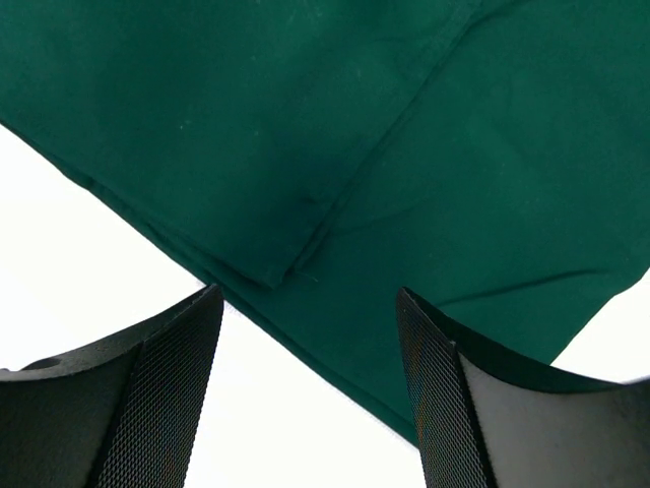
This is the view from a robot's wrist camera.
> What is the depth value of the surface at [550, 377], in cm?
6.9
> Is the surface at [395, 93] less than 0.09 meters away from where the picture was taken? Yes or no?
No
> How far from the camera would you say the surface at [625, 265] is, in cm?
27.2
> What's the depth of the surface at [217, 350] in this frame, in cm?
23.8
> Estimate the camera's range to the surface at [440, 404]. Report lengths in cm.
9.3
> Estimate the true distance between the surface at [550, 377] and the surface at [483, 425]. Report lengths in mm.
15
